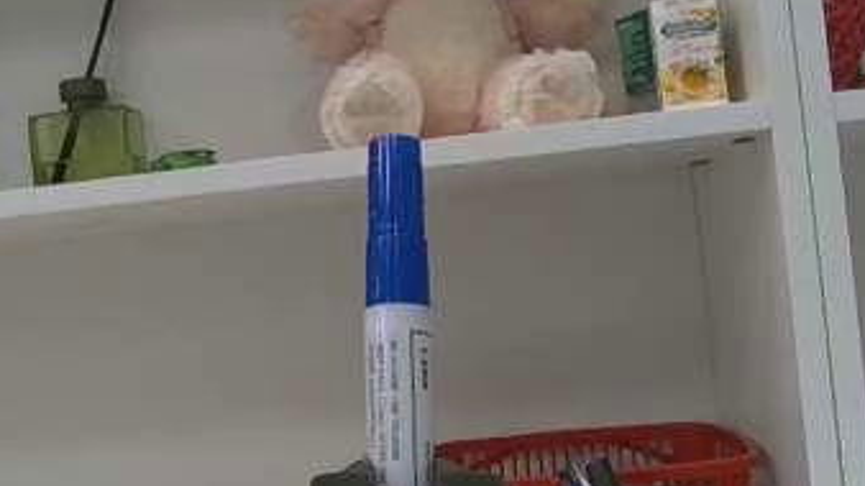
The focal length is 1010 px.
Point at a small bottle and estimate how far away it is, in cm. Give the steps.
Location: (106, 147)
Edges: (30, 135), (142, 121)
Size in the image = √((142 - 30)² + (135 - 121)²) = 113 px
Physical size ≈ 9.5 cm
Distance = focal length × physical size / size in the image = 1010 × 9.5 / 113 = 84.9 cm
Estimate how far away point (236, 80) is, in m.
0.87
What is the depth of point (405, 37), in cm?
73.3
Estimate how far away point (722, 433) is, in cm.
76.4
